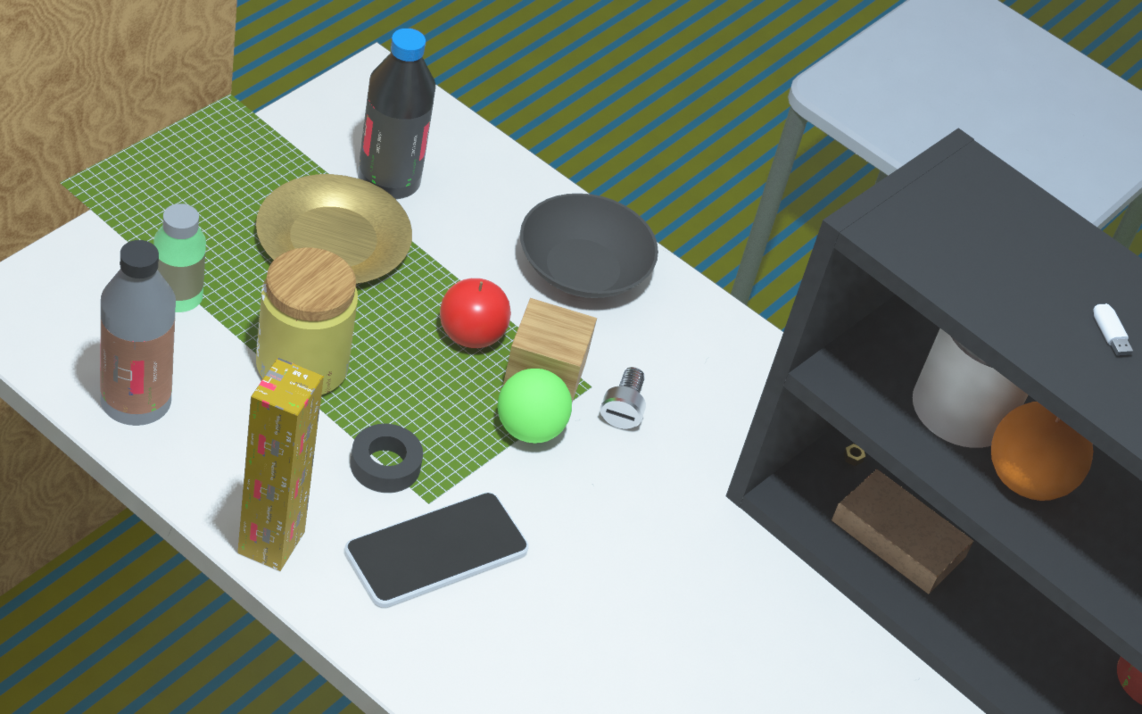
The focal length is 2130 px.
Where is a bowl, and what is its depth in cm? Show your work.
Location: (588, 244)
Opposite edges: (521, 245), (657, 245)
Apparent span = 657 - 521 = 136 px
Physical span ≈ 12.7 cm
Distance = focal length * physical span / apparent span = 2130 * 12.7 / 136 = 198.9 cm
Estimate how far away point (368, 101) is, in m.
1.949
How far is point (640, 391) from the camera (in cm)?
187.1
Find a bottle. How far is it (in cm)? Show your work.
Location: (398, 117)
Opposite edges: (366, 108), (430, 117)
Apparent span = sqrt((430 - 366)^2 + (117 - 108)^2) = 65 px
Physical span ≈ 5.9 cm
Distance = focal length * physical span / apparent span = 2130 * 5.9 / 65 = 193.3 cm
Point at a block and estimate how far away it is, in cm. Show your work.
Location: (552, 343)
Opposite edges: (513, 340), (586, 359)
Apparent span = sqrt((586 - 513)^2 + (359 - 340)^2) = 75 px
Physical span ≈ 6.5 cm
Distance = focal length * physical span / apparent span = 2130 * 6.5 / 75 = 184.6 cm
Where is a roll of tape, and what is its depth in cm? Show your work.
Location: (382, 473)
Opposite edges: (351, 458), (422, 458)
Apparent span = 422 - 351 = 71 px
Physical span ≈ 6.0 cm
Distance = focal length * physical span / apparent span = 2130 * 6.0 / 71 = 180.0 cm
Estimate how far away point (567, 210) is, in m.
2.007
